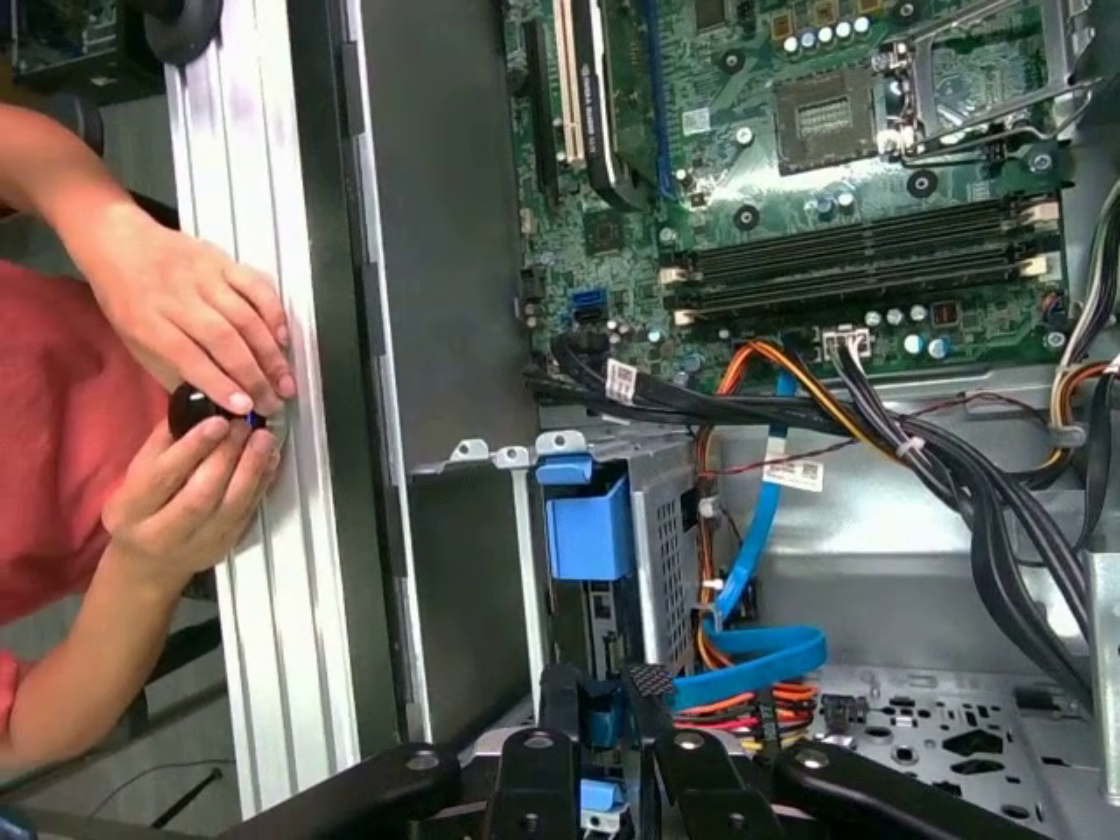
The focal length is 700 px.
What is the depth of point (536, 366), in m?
0.37
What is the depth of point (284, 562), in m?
0.50
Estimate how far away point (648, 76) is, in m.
0.33
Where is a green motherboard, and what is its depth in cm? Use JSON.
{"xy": [725, 188], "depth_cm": 33.7}
